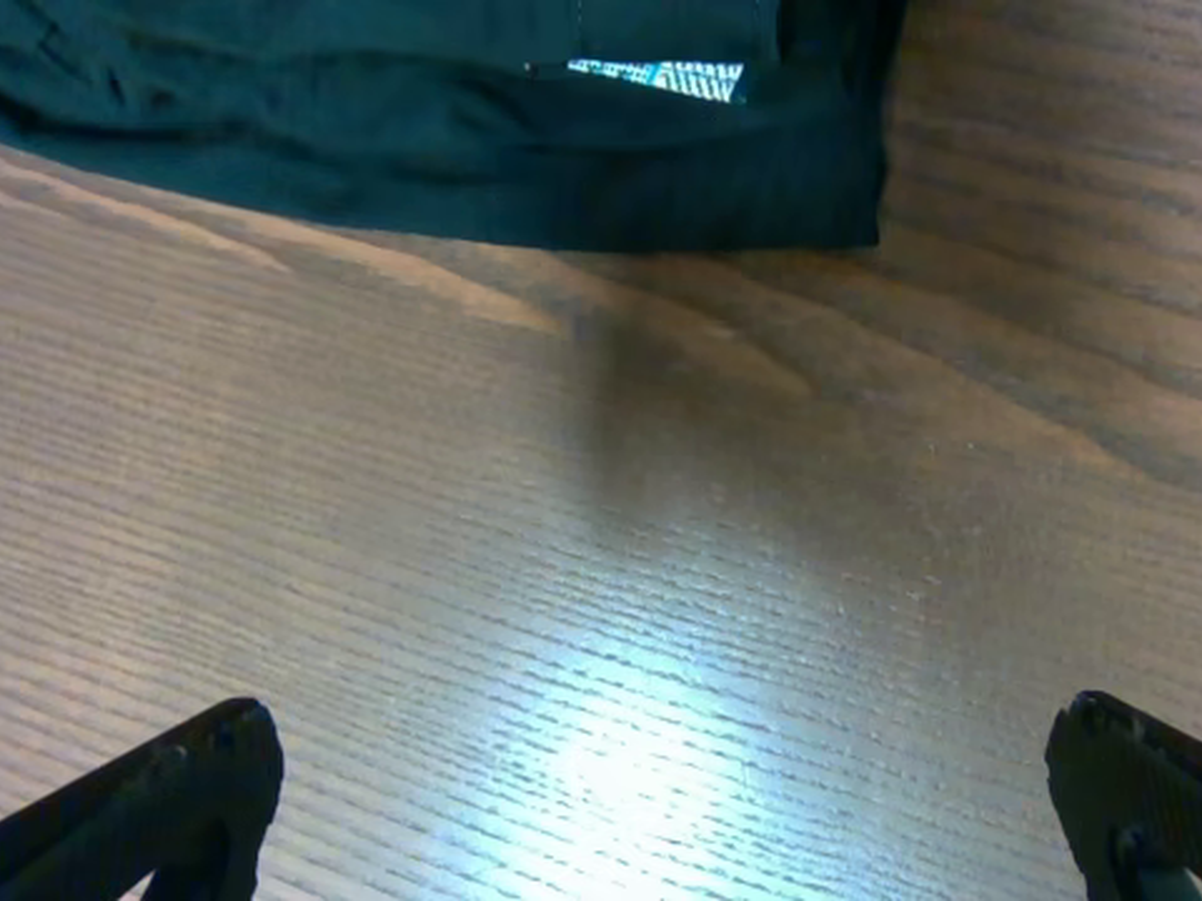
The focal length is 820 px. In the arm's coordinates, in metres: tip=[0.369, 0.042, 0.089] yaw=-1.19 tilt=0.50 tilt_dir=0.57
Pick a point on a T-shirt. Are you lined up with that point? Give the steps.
T-shirt: pixel (547, 123)
Going straight down, the gripper lands at: (705, 608)
Gap right in the image ≈ -0.036 m
Gap up in the image ≈ 0.112 m
Image right, in the arm's axes = (cos(yaw), sin(yaw)) = (cos(-1.19), sin(-1.19)) = (0.372, -0.928)
Image up, in the arm's axes = (-sin(yaw), cos(yaw)) = (0.928, 0.372)
Move = gap right * image right + gap up * image up = -0.036 * (0.372, -0.928) + 0.112 * (0.928, 0.372) = (0.091, 0.075) m
Target = tip + move = (0.369, 0.042) + (0.091, 0.075) = (0.460, 0.117) m
Distance to move = sqrt(0.091^2 + 0.075^2) = 0.118 m
Lined up (within 0.02 m)? 0.118 >= 0.02, so no
